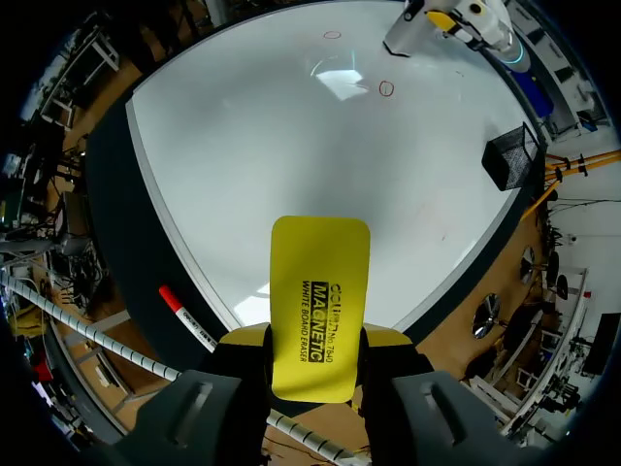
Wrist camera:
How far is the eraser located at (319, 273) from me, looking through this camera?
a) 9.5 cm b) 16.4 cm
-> a
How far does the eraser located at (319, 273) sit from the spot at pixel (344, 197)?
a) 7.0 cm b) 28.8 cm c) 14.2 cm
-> c
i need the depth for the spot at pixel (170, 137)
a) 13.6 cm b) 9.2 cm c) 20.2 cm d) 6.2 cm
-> c
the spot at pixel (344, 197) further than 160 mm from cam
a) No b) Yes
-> b
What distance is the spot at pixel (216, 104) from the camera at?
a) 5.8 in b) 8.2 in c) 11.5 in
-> b
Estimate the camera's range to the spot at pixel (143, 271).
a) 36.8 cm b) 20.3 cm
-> b
